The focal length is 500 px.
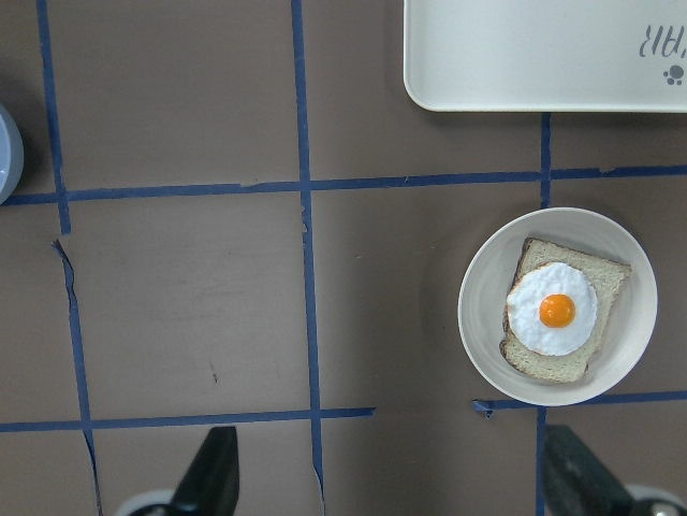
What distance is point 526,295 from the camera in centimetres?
48.6

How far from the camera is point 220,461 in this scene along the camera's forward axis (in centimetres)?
12.8

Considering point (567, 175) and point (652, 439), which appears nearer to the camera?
point (567, 175)

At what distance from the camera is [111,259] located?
50.3cm

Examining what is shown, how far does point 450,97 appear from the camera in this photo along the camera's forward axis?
1.593 feet

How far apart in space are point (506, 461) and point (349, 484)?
17.2cm

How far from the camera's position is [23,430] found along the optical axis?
1.722 ft

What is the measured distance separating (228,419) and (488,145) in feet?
1.283

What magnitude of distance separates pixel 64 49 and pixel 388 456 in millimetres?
524

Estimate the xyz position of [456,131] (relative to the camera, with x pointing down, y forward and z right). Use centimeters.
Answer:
(-12.4, 49.2, 10.7)

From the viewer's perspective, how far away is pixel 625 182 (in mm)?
501

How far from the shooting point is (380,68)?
0.483 meters

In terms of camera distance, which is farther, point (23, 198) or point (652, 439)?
point (652, 439)

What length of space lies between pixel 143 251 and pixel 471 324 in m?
0.340

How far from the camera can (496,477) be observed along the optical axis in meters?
0.540

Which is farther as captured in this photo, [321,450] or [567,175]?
[321,450]

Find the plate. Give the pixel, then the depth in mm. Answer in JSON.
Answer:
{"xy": [478, 313], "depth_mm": 507}

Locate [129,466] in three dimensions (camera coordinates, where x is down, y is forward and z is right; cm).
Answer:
(22.4, 53.2, -23.5)
